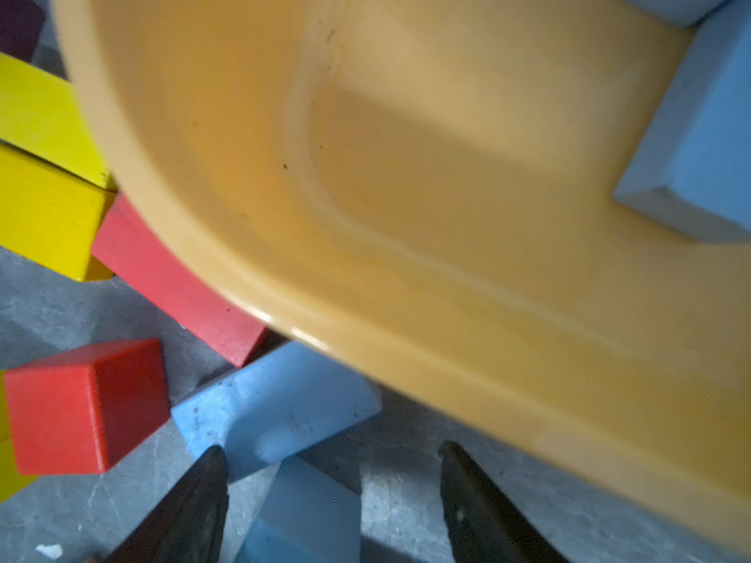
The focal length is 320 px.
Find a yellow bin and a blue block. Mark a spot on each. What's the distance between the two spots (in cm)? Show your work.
Yellow bin: at (373, 157), depth ≈ 9.7 cm
Blue block: at (294, 399), depth ≈ 9.3 cm
Gap across the image ≈ 7.2 cm
Depth gap = 9.7 - 9.3 = 0.4 cm
Straight-line distance = √(gap across the image² + depth gap²) = √(7.2² + 0.4²) = 7.2 cm
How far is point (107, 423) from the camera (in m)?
0.09
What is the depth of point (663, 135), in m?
0.08
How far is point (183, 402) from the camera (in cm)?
9.8
